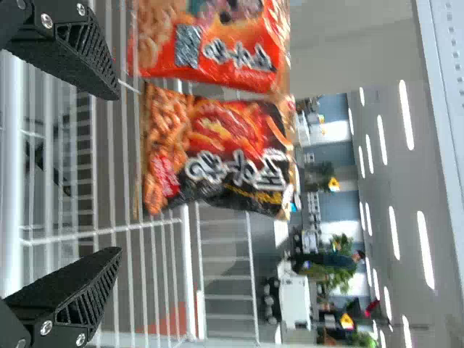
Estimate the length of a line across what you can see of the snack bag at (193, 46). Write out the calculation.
Real size ≈ 19.1 cm
Opposite edges: (138, 46), (286, 46)
Apparent size = 286 − 138 = 148 px
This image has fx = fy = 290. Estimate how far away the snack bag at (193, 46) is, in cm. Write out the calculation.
Depth = focal length × real size ÷ apparent size = 290 × 19.1 ÷ 148 = 37.4 cm
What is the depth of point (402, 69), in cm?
181.1
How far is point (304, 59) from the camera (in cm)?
160.3
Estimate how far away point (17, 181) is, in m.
0.202
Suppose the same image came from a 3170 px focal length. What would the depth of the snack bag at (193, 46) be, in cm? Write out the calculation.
Depth = focal length × real size ÷ apparent size = 3170 × 19.1 ÷ 148 = 409.1 cm
